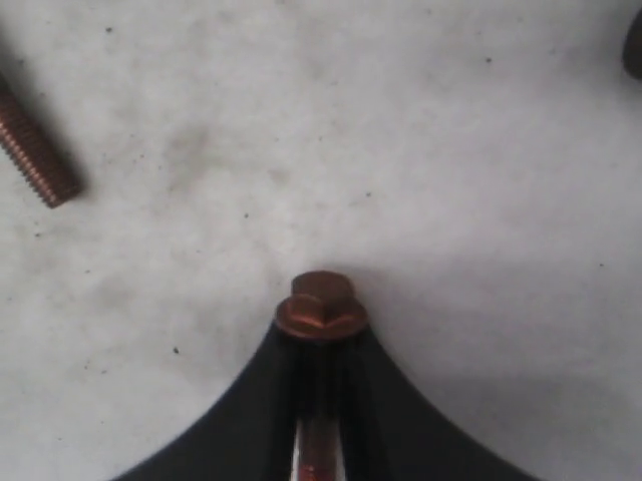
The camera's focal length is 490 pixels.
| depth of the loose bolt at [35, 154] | 4.5 in. |
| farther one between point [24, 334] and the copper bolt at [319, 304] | Point [24, 334]. |
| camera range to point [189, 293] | 4.8 in. |
